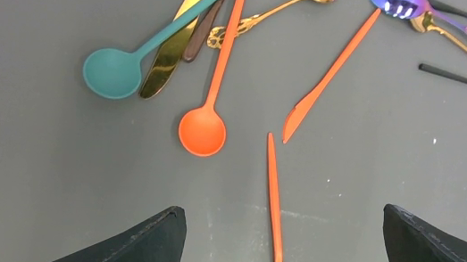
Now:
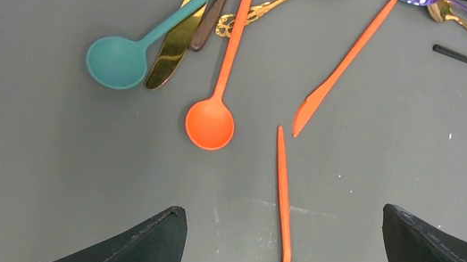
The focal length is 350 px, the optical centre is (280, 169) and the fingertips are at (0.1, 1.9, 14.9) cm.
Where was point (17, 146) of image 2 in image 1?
[15, 152]
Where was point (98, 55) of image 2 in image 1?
[94, 66]
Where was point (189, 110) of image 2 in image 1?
[182, 118]
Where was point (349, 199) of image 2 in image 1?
[338, 202]
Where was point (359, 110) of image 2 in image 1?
[346, 118]
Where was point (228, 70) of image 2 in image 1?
[219, 80]
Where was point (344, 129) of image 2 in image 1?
[332, 136]
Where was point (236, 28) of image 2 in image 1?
[226, 40]
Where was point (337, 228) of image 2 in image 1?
[328, 231]
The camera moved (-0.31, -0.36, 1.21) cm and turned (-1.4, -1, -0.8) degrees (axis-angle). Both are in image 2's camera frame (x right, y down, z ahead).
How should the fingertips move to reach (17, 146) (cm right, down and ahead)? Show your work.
Same point in image 1: (15, 152)
Lens distortion: small
Corrected for the turn = (15, 152) rotated by (1.4, 1, 0.8) degrees = (24, 140)
Shift in x = 24 - 17 = 7 px, too small to triangulate
Depth by eye: about 25.5 cm
Right of the camera: about -19.5 cm
Down from the camera: about -1.7 cm
Offset = (right, down, depth) - fingertips = (-19.5, -1.7, 25.5) - (0.1, 1.9, 14.9) = (-19.6, -3.6, 10.6) cm
Between the fingers? no
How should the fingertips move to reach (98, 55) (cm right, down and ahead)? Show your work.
Same point in image 1: (94, 66)
Lens distortion: small
Corrected for the turn = (94, 66) rotated by (1.4, 1, 0.8) degrees = (102, 55)
Shift in x = 102 - 98 = 4 px, too small to triangulate
Depth by eye: about 26.2 cm
Right of the camera: about -13.8 cm
Down from the camera: about -8.6 cm
Offset = (right, down, depth) - fingertips = (-13.8, -8.6, 26.2) - (0.1, 1.9, 14.9) = (-13.9, -10.5, 11.3) cm
Between the fingers? no
